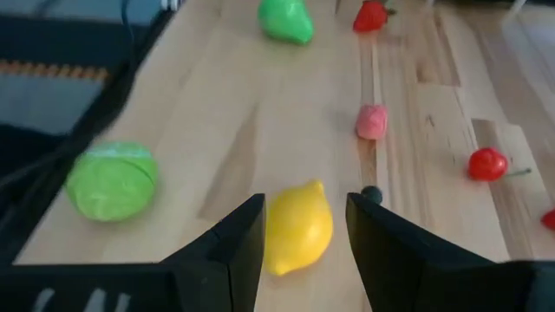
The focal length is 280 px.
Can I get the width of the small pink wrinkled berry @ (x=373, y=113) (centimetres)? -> 2.3 centimetres
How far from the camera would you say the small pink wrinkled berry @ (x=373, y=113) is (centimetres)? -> 22.2 centimetres
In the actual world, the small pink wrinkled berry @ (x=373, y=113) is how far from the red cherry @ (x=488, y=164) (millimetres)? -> 91 millimetres
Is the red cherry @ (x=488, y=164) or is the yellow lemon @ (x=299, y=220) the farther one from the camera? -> The red cherry
